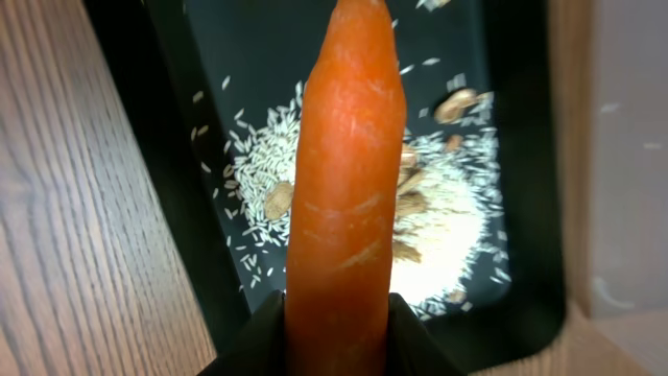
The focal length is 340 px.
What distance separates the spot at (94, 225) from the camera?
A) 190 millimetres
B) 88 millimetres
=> A
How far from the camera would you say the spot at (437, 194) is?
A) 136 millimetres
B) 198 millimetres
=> B
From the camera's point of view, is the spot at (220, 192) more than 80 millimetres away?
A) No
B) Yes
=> B
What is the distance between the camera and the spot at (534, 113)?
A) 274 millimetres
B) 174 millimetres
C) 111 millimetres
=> B
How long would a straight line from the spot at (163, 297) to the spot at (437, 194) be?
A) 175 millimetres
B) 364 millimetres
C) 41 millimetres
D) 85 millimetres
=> A
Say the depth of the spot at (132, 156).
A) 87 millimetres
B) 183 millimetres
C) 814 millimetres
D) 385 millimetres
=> B
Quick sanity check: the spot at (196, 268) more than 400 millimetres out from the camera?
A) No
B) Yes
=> A
